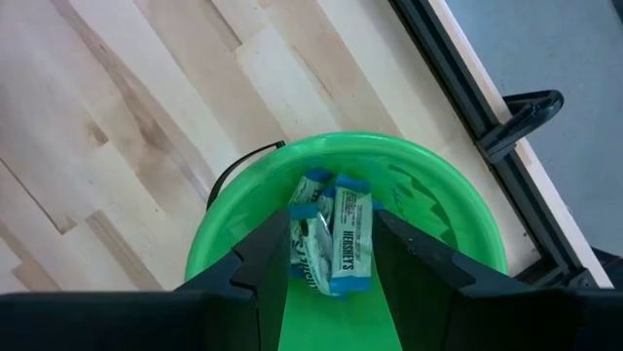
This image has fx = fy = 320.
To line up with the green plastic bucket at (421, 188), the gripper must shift right.
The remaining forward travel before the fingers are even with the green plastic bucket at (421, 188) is 3.2 in.
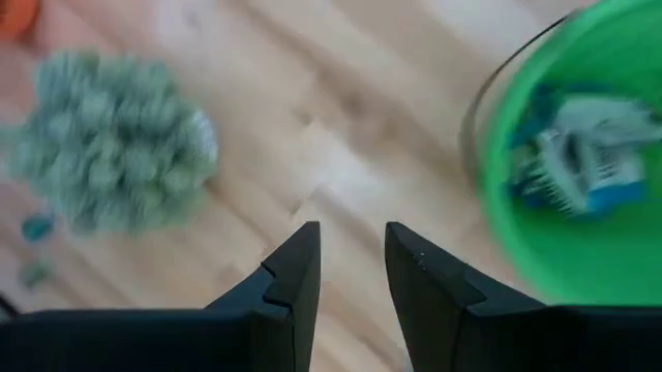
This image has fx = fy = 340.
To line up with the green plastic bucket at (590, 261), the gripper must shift right.
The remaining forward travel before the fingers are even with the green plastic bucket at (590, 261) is 3.2 in.
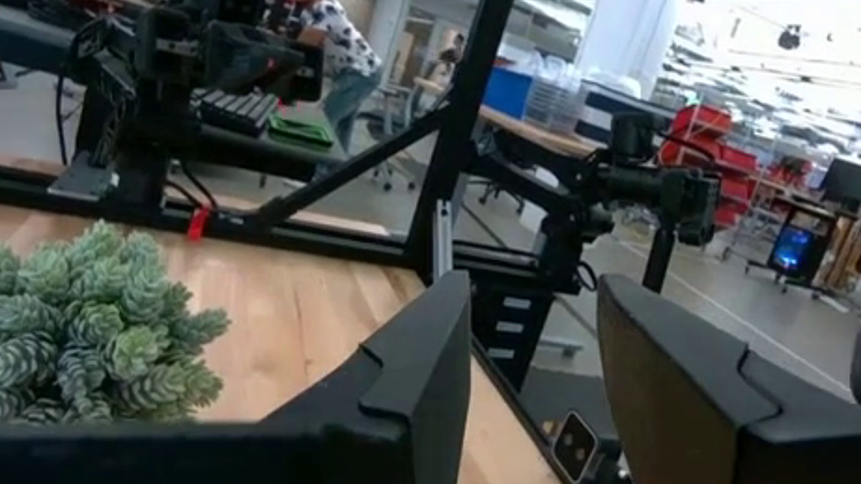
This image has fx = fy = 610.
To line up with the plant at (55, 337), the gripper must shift left.
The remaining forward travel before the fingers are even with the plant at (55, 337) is 5.4 in.
